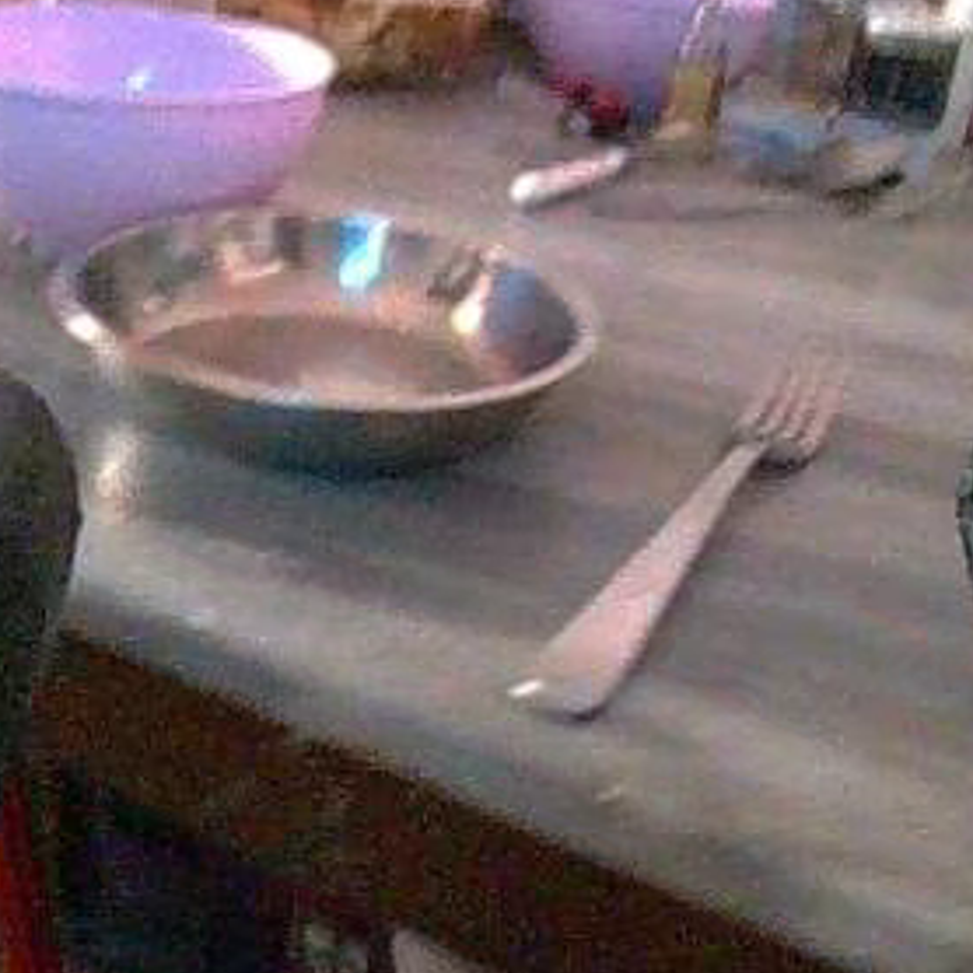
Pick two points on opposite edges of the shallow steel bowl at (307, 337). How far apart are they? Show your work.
True size ≈ 13.1 cm
Endpoints: (49, 297), (571, 378)
Apparent size = √((571 - 49)² + (378 - 297)²) = 528 px
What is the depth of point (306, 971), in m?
0.934
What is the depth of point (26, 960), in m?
0.850
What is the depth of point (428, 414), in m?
0.332
